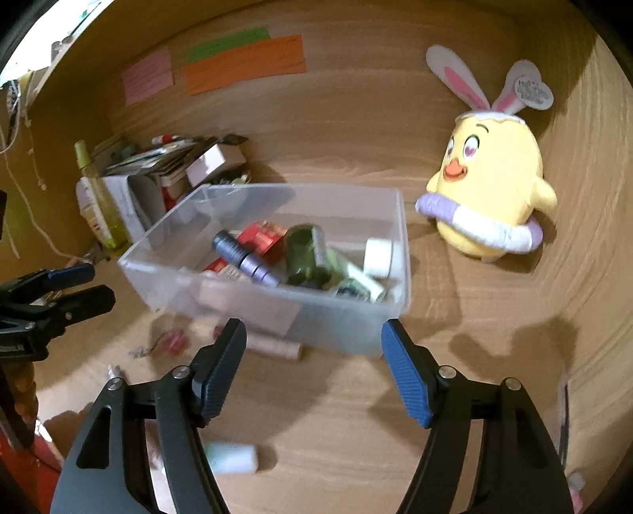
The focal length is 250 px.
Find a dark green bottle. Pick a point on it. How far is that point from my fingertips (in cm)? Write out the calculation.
Where the fingertips would meet: at (314, 329), depth ≈ 12.9 cm
Dark green bottle: at (306, 257), depth ≈ 21.8 cm
Forward = object depth - fingertip depth = 21.8 - 12.9 = 8.9 cm
Right of the fingertips ≈ -0.6 cm
Down from the fingertips ≈ -4.1 cm
Distance = √(forward² + right² + down²) = √(8.9² + (-0.6)² + (-4.1)²) = 9.8 cm
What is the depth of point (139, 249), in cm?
20.8
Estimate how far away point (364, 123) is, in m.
0.306
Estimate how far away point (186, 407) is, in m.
0.055
